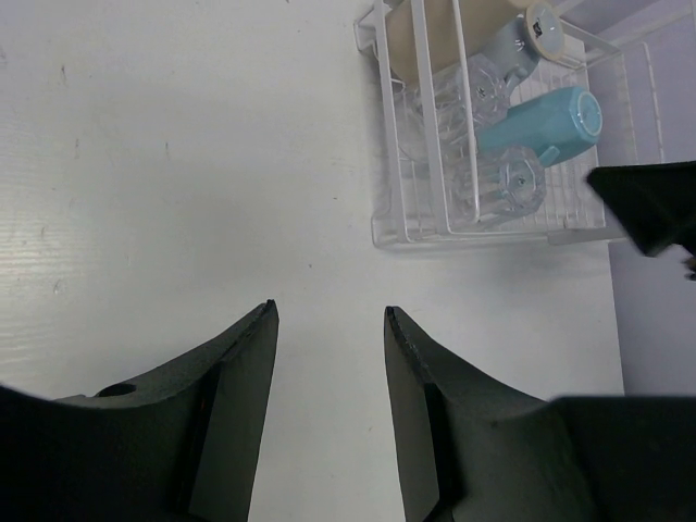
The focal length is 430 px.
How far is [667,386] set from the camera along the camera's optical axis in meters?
0.720

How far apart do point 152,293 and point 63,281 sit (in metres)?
0.061

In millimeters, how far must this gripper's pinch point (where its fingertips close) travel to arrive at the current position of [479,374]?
70

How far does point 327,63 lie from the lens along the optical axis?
44.7 centimetres

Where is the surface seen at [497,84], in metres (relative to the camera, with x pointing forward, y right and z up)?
(0.394, 0.141, 0.167)

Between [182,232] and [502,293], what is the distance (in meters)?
0.418

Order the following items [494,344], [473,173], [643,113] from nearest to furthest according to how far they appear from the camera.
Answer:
1. [473,173]
2. [494,344]
3. [643,113]

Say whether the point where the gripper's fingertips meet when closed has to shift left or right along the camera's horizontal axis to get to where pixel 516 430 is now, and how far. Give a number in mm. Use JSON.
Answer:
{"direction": "right", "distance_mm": 23}

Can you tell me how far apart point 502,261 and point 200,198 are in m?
0.406

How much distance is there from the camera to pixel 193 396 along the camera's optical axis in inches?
2.90

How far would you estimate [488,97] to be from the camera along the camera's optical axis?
0.386 metres

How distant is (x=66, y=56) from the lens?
317 mm

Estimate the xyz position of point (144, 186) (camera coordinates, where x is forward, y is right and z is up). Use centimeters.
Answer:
(33.9, -16.2, 6.2)

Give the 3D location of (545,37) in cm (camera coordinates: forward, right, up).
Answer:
(43.9, 20.7, 23.6)

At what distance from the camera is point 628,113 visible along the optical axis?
29.50 inches

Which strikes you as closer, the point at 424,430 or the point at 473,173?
the point at 424,430

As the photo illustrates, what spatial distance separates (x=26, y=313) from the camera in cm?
29.0

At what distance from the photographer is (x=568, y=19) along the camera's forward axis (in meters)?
0.750

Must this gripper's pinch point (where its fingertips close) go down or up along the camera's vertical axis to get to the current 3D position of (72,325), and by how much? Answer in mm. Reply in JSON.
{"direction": "down", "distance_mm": 27}

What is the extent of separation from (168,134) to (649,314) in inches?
31.62

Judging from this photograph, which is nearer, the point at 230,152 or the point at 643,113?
the point at 230,152

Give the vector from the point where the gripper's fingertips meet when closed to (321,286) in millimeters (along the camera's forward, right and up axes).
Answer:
(271, -19, -5)

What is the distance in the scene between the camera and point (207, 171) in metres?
0.368

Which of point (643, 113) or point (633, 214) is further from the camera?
point (643, 113)

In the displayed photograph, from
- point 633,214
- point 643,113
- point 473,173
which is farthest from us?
point 643,113

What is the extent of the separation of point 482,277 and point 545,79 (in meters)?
0.368

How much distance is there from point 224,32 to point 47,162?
7.59 inches
